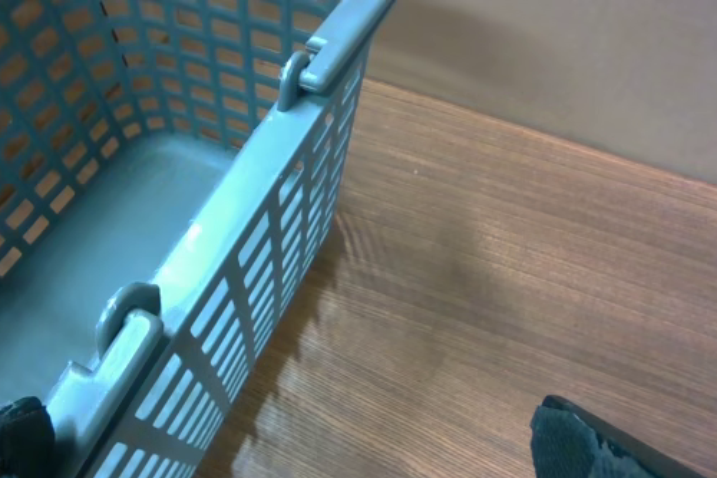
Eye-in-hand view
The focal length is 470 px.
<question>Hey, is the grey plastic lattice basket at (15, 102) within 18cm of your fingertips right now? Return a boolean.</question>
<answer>False</answer>
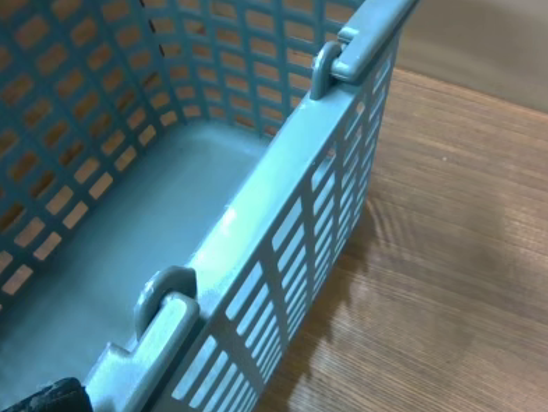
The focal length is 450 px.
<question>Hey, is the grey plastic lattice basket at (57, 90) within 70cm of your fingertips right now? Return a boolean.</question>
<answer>True</answer>
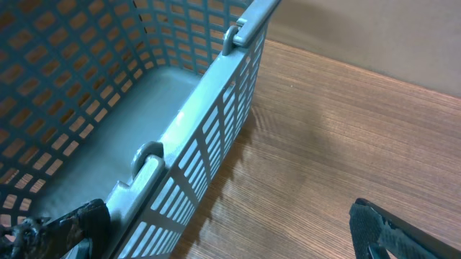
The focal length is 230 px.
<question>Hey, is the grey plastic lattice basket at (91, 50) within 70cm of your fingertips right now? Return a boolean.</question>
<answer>True</answer>
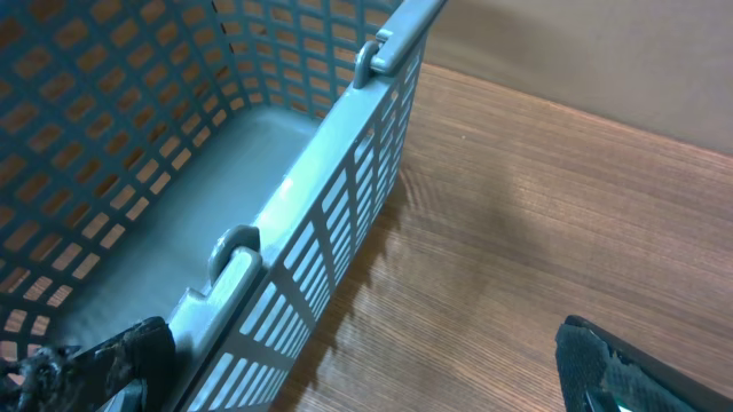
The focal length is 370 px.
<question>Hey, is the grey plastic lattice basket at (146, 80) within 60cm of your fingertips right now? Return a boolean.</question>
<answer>True</answer>
